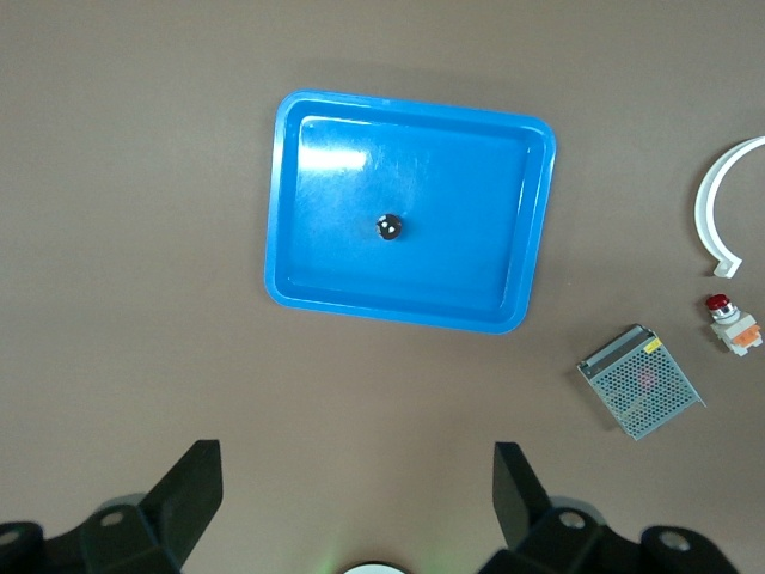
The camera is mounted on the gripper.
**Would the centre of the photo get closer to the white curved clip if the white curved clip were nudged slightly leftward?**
yes

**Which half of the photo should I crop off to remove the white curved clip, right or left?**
right

